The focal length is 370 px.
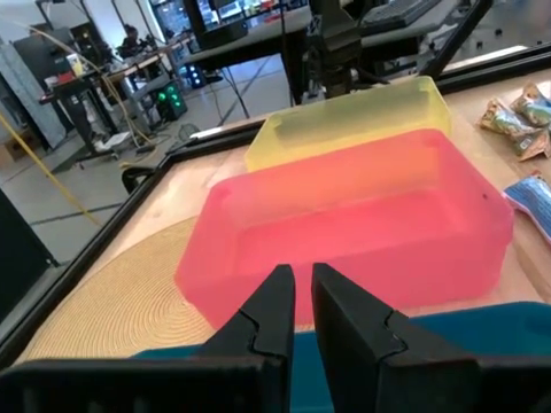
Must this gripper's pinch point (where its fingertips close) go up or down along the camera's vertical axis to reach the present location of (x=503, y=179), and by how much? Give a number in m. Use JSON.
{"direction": "up", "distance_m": 0.048}

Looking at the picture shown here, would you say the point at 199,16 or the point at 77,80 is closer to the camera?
the point at 199,16

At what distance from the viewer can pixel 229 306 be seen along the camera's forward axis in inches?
11.87

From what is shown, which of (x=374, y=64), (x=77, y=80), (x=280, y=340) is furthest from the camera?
(x=77, y=80)

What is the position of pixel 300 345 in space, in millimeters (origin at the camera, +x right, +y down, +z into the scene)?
(15, 83, 221)

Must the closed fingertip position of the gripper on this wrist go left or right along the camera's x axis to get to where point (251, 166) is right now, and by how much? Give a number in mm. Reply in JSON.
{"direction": "left", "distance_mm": 39}

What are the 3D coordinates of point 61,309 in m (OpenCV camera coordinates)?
(-0.262, 0.126, 0.442)

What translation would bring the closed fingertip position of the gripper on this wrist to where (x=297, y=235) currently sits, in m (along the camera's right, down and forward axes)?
(0.018, 0.013, 0.313)

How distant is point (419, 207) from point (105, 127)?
14.623ft

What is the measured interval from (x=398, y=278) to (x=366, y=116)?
1.164 ft

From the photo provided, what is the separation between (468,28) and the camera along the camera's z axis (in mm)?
600

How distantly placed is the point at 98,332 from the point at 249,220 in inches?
8.17

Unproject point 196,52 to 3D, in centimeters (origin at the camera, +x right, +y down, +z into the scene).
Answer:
(-27.7, -54.1, 129.9)

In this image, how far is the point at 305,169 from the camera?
43.4 cm

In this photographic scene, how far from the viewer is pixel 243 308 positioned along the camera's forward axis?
0.077m

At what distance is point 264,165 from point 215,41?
0.831 m

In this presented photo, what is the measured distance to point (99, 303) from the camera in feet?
1.405

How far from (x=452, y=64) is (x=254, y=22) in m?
0.679

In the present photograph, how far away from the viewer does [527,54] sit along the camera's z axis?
628 mm

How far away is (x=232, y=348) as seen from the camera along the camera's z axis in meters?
0.060

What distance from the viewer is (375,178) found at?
0.435 meters

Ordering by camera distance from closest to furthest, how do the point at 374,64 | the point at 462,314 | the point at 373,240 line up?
the point at 462,314
the point at 373,240
the point at 374,64

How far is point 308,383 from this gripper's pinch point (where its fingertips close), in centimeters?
15.2

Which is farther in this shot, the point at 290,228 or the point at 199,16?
the point at 199,16

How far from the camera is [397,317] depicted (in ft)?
0.236

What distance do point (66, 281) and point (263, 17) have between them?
1.005 m

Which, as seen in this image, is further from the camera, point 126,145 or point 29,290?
point 126,145
